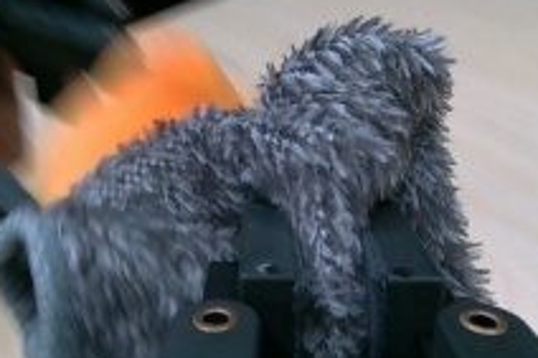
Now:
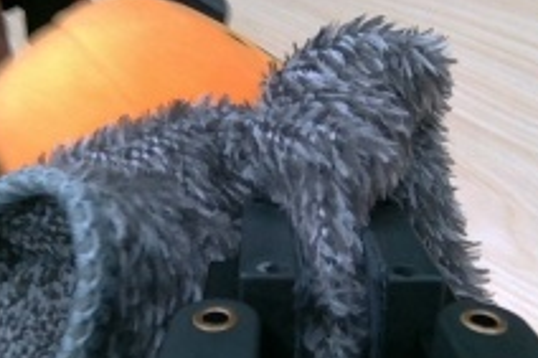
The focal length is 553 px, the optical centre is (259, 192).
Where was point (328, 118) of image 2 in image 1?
moved
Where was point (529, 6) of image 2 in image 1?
[531, 82]
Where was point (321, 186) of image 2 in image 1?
moved
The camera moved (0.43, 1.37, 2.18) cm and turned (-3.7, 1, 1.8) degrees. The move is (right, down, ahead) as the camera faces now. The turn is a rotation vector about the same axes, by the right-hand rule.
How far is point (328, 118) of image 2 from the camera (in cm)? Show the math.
In image 1: it moved, so can't triangulate
Estimated depth ≈ 9.0 cm
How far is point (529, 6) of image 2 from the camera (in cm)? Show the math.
In image 1: (531, 82)
Lens distortion: small
Without the rotation = (531, 82) rotated by (3.7, -1, -1.8) degrees = (519, 37)
Shift in y = 37 − 6 = 31 px
Pixels from centre = 37 − 192 = -155 px
Depth = (focal length × move down − pixels from centre × move ahead) / shift = (553 × 1.37 − (-155) × 2.18) / 31 = (757.61 − (-337.9)) / 31 = 1095.51 / 31 = 35.3 cm
